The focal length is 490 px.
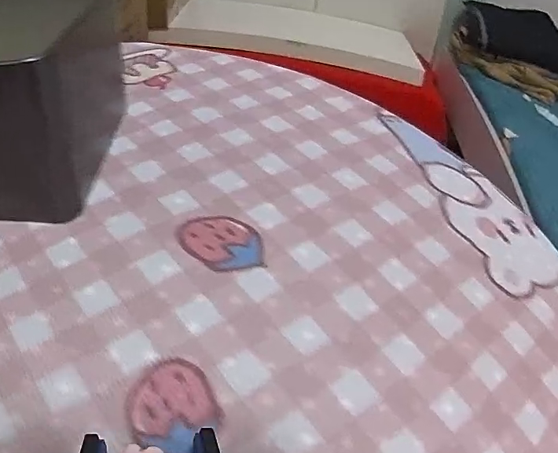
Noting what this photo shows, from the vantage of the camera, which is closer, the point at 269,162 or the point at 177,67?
the point at 269,162

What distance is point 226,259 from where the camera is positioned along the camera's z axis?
0.171m

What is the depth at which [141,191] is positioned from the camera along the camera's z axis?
191 mm

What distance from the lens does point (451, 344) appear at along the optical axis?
162mm

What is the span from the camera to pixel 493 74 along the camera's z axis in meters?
1.166

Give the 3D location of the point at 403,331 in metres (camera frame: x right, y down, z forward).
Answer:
(0.044, 0.034, 0.162)

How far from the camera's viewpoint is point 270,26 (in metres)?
1.238

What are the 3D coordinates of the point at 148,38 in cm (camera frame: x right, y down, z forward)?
(-29.9, -49.7, 115.9)

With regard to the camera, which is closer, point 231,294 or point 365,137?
point 231,294

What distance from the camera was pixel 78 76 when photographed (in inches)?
6.26

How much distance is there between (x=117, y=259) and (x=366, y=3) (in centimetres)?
145.0

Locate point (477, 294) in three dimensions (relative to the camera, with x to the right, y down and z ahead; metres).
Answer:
(0.080, 0.022, 0.182)

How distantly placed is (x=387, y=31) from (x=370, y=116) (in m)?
1.282

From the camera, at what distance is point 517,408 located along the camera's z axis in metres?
0.148

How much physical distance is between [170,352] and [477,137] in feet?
3.641

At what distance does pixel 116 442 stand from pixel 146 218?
0.089m

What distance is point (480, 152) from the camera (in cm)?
106.5

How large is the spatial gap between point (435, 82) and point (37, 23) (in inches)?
53.01

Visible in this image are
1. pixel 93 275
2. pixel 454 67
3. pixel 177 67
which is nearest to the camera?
pixel 93 275

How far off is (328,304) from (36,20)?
0.611ft

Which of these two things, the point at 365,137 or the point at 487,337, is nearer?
the point at 487,337

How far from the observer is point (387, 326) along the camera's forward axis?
16.2cm

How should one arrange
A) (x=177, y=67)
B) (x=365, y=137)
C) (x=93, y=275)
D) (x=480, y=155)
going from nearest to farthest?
(x=93, y=275), (x=365, y=137), (x=177, y=67), (x=480, y=155)
